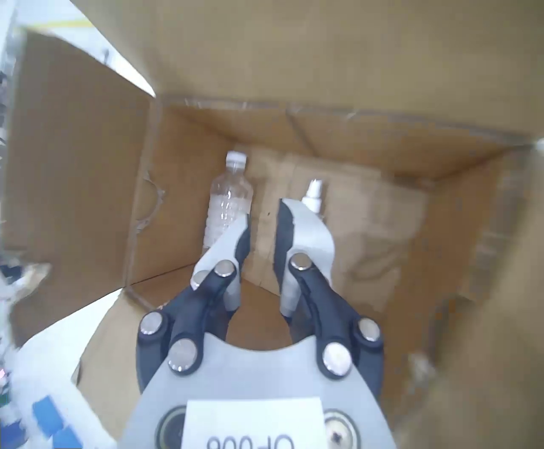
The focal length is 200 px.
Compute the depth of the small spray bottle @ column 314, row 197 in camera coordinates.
26.8 centimeters

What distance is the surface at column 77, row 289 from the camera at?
18.1 centimeters

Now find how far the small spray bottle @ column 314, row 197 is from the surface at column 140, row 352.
24.0 centimeters

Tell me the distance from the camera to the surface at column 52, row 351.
55.7 centimeters

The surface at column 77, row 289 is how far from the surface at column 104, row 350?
8.4 centimeters

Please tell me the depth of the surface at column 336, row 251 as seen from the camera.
27.5 centimeters

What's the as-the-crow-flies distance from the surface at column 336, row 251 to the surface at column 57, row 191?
29.4 centimeters

